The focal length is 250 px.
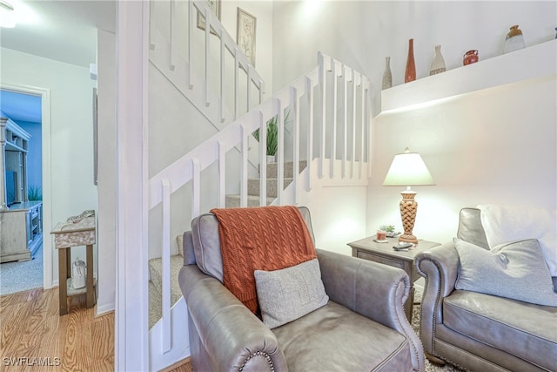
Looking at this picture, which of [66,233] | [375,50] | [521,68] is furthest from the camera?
[375,50]

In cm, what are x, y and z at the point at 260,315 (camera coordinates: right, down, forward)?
(-8, 58, 111)

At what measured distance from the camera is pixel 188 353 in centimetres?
147

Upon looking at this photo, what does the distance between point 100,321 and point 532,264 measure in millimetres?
2800

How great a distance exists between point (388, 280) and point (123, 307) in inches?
50.6

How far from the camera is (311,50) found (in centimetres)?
325

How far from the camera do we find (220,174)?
59.1 inches

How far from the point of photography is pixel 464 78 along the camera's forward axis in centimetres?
182

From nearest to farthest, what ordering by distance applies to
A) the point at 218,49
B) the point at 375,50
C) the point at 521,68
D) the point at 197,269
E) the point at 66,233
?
the point at 197,269, the point at 521,68, the point at 66,233, the point at 375,50, the point at 218,49

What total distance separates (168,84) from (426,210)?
259 centimetres

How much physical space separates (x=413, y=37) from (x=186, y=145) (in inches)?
91.3

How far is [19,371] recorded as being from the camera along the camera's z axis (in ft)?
4.51

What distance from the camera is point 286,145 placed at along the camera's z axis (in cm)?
351

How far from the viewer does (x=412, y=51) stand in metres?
2.17

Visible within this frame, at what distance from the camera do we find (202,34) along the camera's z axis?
296cm

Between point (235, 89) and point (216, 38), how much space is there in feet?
3.25

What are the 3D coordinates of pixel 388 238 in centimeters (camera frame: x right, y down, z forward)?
(91, 43, 203)

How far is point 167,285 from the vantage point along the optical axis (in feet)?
4.56

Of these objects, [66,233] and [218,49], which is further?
[218,49]

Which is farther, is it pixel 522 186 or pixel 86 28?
pixel 86 28

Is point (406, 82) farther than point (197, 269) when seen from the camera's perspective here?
Yes

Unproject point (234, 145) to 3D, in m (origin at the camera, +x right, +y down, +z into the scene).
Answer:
(-0.29, -0.27, 1.60)

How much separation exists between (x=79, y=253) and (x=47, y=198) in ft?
2.11
